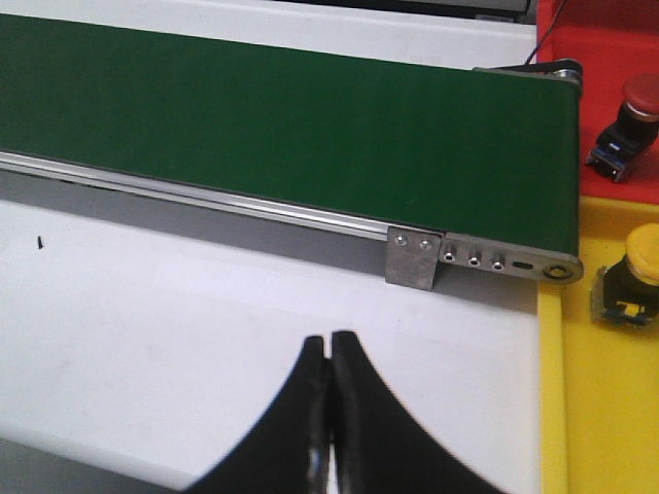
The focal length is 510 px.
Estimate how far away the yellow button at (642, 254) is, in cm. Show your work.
Real span ≈ 3.1 cm
Opposite edges: (642, 225), (642, 281)
Span in the image = 281 - 225 = 56 px
Depth = focal length · real span / span in the image = 510 · 3.1 / 56 = 28.2 cm
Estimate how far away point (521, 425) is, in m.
0.306
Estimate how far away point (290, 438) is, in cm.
7.3
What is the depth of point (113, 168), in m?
0.350
